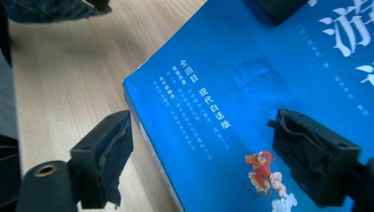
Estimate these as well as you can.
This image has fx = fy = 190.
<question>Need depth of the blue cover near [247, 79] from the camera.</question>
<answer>The blue cover near [247, 79] sits about 11.8 centimeters away.</answer>
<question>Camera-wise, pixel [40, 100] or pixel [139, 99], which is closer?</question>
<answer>Pixel [139, 99].</answer>
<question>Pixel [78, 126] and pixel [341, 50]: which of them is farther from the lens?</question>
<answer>Pixel [78, 126] is the more distant one.</answer>
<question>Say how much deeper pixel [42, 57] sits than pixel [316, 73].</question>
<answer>by 9.6 centimeters</answer>
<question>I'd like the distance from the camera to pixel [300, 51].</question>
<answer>The camera is 10.7 centimeters from pixel [300, 51].</answer>
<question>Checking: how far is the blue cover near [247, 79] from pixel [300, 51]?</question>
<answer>They're about 3.2 centimeters apart.</answer>
